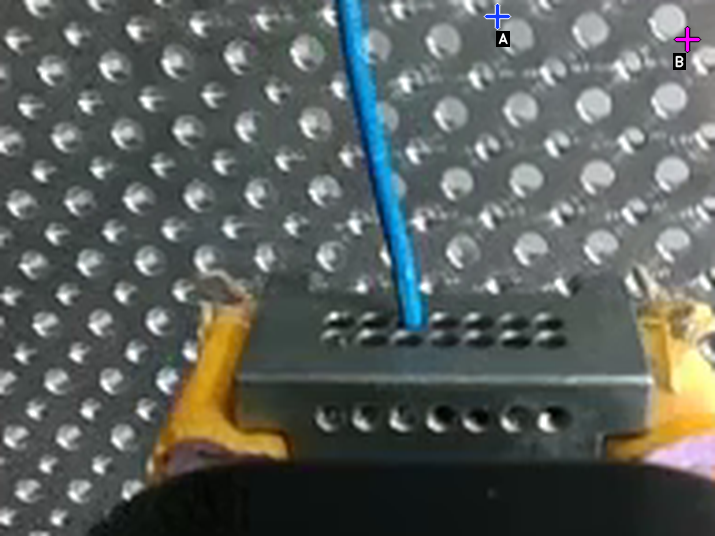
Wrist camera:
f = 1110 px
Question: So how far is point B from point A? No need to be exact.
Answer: 2 in

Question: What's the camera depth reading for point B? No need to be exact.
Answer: 11 in

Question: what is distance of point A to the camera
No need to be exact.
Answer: 12 in

